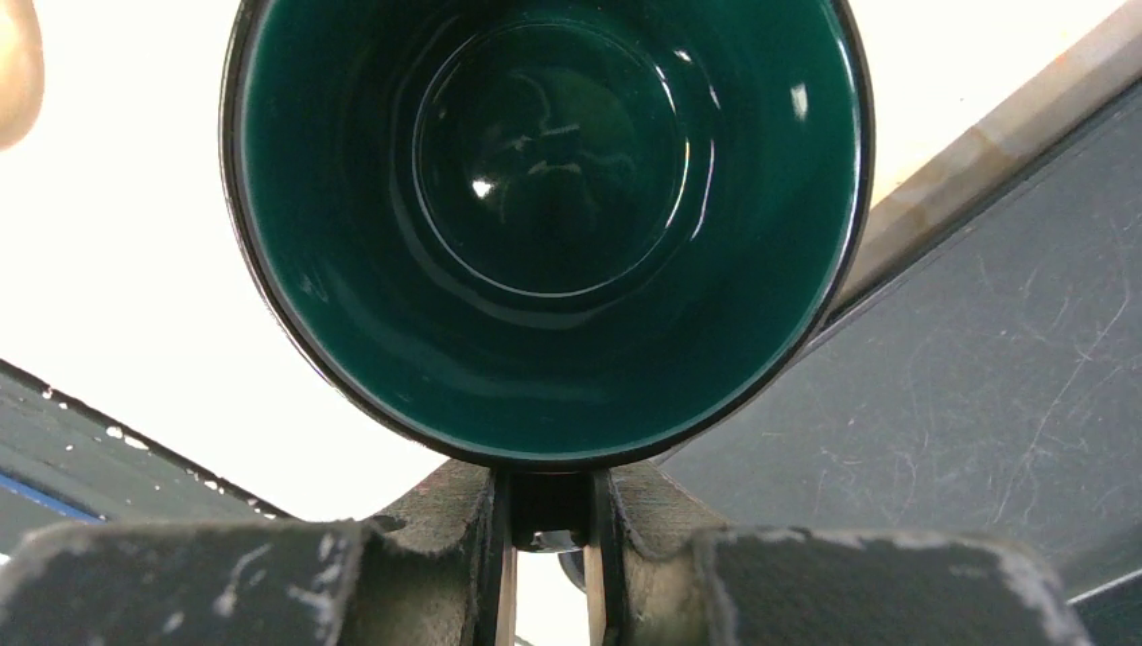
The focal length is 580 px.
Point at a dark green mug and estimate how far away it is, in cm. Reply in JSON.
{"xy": [548, 182], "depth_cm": 15.2}
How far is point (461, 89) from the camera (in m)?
0.146
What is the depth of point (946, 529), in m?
0.257
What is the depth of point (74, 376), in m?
0.242
